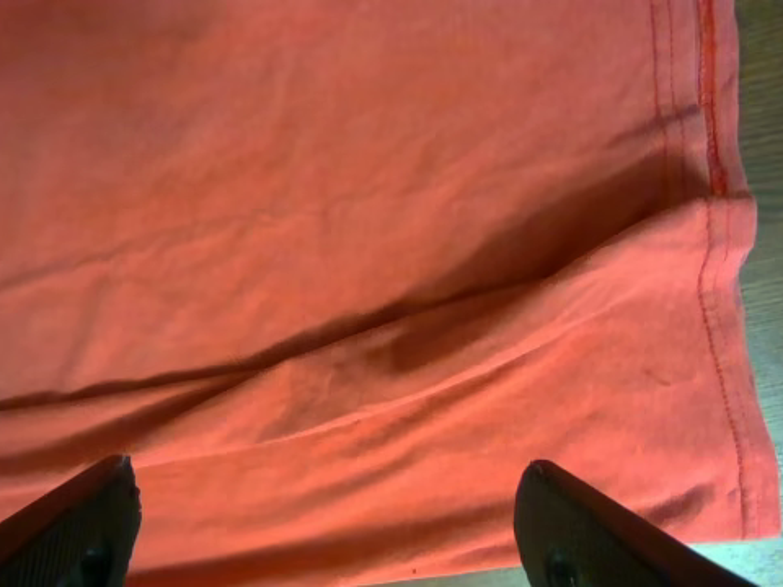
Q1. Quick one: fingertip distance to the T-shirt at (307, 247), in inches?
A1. 6.3 inches

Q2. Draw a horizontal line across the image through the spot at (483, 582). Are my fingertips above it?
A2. yes

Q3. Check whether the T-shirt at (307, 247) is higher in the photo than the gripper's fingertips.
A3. yes

